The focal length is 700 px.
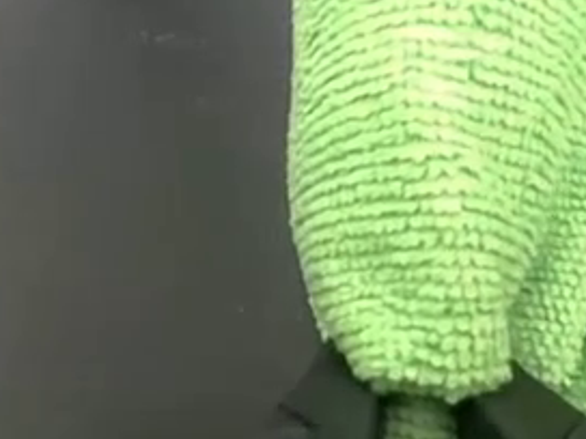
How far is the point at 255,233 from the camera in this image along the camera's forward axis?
11.7cm

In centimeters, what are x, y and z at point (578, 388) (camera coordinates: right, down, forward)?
(4.1, 2.4, 9.6)

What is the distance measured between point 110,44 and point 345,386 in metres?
0.088

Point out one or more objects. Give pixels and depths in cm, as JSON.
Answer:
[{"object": "towel", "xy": [487, 119], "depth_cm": 8.8}]

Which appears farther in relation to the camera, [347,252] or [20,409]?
[20,409]

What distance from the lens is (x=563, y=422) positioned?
2.73 inches

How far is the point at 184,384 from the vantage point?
0.111m

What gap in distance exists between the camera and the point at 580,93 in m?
0.094

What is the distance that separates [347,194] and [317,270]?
0.43 inches

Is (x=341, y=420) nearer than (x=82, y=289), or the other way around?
(x=341, y=420)

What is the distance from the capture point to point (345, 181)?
0.092 m

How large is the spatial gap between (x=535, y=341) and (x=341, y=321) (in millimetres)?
27

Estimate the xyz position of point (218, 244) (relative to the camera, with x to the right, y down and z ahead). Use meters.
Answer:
(-0.012, 0.004, 0.118)

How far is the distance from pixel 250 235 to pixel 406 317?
0.130 feet

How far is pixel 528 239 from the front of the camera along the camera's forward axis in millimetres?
89

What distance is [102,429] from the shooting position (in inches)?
4.38

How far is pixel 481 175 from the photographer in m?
0.087

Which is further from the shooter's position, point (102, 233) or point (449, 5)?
point (102, 233)
